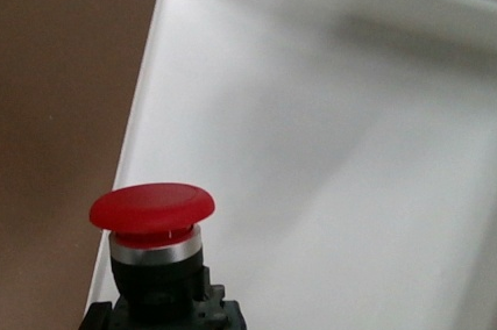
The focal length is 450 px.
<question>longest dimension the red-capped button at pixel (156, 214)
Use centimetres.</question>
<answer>3.7 centimetres</answer>
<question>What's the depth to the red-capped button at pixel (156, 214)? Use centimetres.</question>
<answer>13.2 centimetres</answer>
